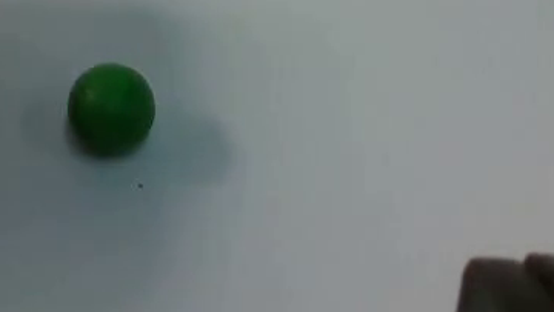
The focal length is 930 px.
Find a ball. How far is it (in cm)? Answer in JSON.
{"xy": [110, 106], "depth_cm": 45.0}
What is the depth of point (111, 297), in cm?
42.2
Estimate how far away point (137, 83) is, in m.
0.461
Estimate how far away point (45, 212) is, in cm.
45.1
